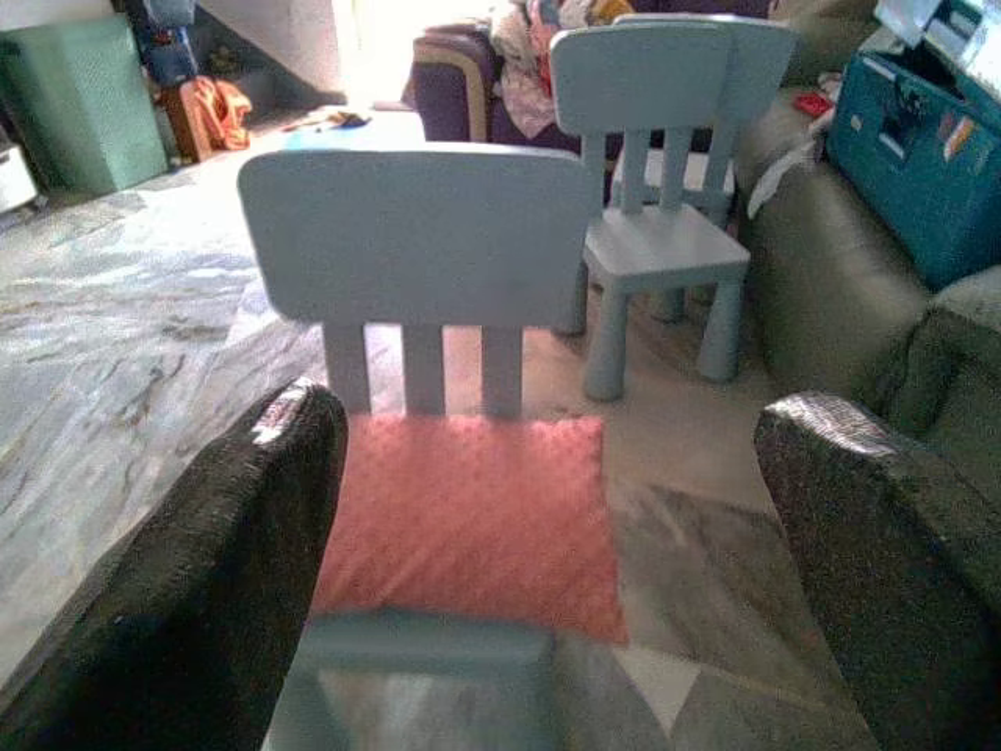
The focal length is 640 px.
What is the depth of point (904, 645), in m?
0.069
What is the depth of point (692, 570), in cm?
100.1
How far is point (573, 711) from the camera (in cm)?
84.2
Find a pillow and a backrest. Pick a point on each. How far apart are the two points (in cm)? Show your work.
Pillow: pixel (474, 517), depth: about 60.5 cm
Backrest: pixel (440, 235), depth: about 65.6 cm
Gap across the image: about 28.0 cm
Depth gap = 65.6 - 60.5 = 5.1 cm
Distance = sqrt(gap across the image^2 + depth gap^2) = sqrt(28.0^2 + 5.1^2) = 28.5 cm
